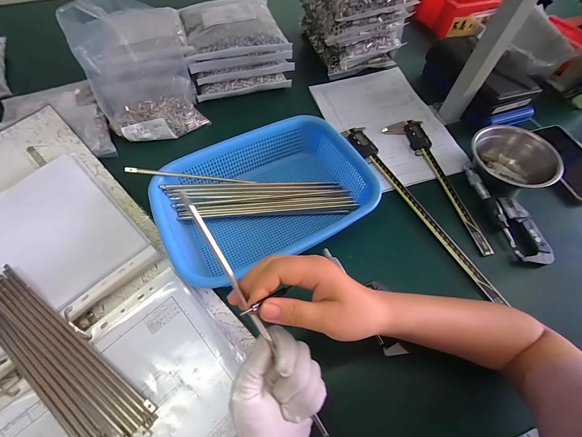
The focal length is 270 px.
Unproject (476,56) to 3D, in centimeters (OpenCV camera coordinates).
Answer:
(28.5, -25.0, 42.1)

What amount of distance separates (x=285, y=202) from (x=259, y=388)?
0.264m

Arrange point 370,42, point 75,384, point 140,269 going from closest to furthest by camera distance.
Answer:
1. point 75,384
2. point 140,269
3. point 370,42

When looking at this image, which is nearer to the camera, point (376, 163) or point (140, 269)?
point (140, 269)

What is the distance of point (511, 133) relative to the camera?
1.417 ft

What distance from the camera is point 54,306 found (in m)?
0.329

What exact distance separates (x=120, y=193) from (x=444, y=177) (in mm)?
526

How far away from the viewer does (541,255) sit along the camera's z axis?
38.0cm

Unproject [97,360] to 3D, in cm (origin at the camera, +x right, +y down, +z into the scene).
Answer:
(-21.6, 15.9, 30.5)

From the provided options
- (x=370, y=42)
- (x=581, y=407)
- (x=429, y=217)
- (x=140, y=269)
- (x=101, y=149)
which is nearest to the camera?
(x=581, y=407)

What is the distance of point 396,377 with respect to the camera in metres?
0.373

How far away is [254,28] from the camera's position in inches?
19.57

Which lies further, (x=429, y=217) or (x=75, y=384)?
(x=429, y=217)

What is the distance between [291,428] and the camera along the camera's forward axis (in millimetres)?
231

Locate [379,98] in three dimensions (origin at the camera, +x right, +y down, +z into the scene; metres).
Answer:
(0.183, -0.249, 0.566)

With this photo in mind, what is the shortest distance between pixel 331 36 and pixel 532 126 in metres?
0.420

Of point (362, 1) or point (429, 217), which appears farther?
point (362, 1)

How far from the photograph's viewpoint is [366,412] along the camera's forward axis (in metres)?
0.380

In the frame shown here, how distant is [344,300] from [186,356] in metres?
0.206

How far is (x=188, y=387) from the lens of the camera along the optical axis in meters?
0.296

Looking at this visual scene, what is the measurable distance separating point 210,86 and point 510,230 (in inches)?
22.49

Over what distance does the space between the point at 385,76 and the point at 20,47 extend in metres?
0.854

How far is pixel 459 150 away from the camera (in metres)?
0.486
